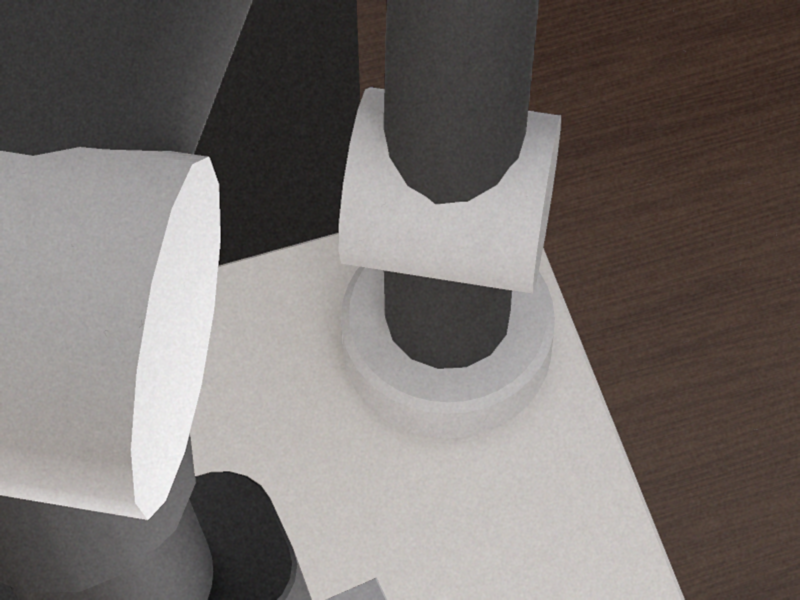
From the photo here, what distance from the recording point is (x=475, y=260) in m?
1.00

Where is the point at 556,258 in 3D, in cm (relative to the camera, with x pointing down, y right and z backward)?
(-3.9, 14.6, -219.0)

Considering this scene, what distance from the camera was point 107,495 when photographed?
0.48m

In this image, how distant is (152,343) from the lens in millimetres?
477

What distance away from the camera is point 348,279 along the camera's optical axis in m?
1.18

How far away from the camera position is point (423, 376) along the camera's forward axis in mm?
1113

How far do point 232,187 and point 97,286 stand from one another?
130.2 centimetres

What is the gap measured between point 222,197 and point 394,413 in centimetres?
67.6

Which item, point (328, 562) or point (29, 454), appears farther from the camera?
point (328, 562)

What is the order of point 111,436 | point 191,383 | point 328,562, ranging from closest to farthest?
point 111,436 → point 191,383 → point 328,562

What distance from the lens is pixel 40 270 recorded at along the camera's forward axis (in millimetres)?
469

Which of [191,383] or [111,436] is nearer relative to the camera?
[111,436]

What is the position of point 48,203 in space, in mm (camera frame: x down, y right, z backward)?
(-20, -71, -476)

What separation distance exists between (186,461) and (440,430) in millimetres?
579

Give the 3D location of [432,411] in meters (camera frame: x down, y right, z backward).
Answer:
(0.053, 0.015, -1.108)

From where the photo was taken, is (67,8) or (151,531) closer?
(67,8)

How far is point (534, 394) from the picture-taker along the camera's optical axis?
1.14 meters

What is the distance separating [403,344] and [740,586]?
99.0 cm

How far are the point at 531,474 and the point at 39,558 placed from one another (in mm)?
612

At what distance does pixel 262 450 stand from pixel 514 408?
12.4 centimetres

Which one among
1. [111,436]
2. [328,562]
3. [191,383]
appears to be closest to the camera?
[111,436]

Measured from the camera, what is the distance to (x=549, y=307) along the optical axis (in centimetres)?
113.3

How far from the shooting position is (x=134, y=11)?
0.50m
